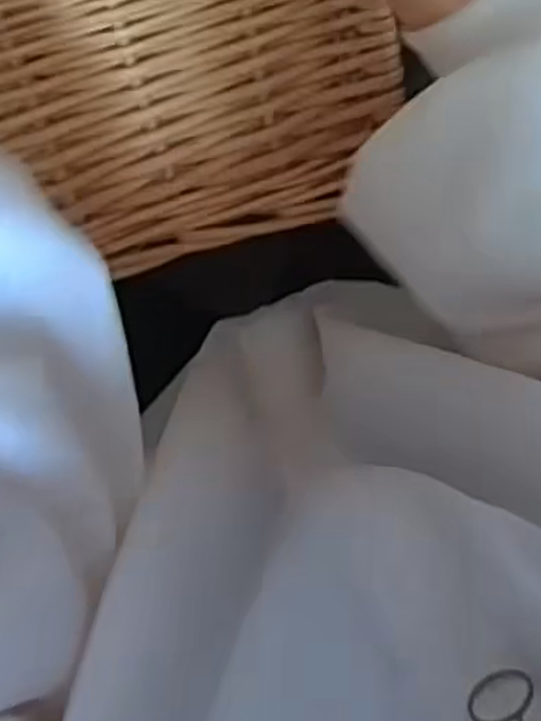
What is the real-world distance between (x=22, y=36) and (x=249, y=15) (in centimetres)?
10.5

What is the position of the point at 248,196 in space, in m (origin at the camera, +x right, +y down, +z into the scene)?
(-0.011, -0.090, 0.437)

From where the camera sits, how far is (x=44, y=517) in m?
0.301

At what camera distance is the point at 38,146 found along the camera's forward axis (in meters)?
0.407

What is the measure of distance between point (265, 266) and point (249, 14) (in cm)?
19.6

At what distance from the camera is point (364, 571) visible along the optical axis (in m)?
0.295

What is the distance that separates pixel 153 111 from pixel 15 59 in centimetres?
6.7

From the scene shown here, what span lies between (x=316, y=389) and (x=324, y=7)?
0.627 feet

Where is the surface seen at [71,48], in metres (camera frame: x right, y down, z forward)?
(-0.093, -0.148, 0.379)

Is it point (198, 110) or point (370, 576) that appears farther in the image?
point (198, 110)

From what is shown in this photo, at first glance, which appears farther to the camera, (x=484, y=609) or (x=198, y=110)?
(x=198, y=110)

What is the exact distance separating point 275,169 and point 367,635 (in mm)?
242

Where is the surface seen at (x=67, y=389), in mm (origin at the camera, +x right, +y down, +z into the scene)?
(-75, 8, 327)

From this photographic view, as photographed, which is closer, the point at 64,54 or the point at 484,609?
the point at 484,609

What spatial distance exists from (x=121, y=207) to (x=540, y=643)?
29.1cm

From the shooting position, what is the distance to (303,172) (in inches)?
16.91

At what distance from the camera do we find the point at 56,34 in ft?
1.229

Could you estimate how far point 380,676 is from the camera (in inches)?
10.63

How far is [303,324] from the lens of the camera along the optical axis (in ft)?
1.472

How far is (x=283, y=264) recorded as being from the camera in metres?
0.547

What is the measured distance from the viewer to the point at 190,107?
40.5cm
